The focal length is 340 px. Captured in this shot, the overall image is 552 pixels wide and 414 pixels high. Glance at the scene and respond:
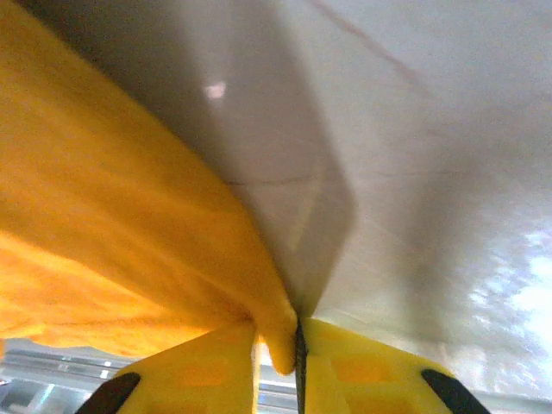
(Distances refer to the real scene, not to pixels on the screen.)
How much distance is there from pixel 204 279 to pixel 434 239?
0.051m

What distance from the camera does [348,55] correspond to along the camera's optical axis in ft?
0.133

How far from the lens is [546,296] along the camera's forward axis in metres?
0.066

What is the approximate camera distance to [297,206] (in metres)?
0.062

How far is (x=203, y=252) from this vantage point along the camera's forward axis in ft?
0.246

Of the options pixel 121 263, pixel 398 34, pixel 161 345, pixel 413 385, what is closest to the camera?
pixel 398 34

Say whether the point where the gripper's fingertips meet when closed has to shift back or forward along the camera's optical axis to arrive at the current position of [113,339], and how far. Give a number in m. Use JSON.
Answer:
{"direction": "forward", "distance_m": 0.019}

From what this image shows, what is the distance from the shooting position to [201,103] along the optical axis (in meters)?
0.050

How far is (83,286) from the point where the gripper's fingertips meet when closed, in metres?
0.055

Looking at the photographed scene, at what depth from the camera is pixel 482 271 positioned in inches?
2.54

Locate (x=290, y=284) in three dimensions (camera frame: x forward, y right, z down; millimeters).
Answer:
(83, 4, 19)

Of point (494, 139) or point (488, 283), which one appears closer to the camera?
point (494, 139)

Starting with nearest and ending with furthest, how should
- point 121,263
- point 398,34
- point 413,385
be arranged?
point 398,34 → point 413,385 → point 121,263

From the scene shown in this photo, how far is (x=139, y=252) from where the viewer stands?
8.0cm

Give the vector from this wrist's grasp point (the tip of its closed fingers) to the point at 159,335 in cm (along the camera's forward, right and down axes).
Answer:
(0.9, -3.5, 0.4)

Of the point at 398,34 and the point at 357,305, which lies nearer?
the point at 398,34

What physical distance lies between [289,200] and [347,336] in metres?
0.036

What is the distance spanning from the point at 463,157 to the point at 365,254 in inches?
1.09

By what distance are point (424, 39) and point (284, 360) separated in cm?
8.3

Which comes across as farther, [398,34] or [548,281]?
[548,281]

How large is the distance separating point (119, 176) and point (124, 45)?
0.085ft

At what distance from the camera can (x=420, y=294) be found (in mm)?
75

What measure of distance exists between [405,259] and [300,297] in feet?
0.101

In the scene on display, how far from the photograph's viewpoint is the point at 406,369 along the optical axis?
63mm

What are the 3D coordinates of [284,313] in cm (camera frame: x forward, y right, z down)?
(8.5, 0.3, 2.7)

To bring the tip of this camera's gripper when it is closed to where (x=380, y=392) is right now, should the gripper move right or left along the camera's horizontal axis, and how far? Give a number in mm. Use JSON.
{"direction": "right", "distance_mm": 17}

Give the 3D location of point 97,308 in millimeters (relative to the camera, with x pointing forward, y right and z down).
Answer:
(100, -52, 30)
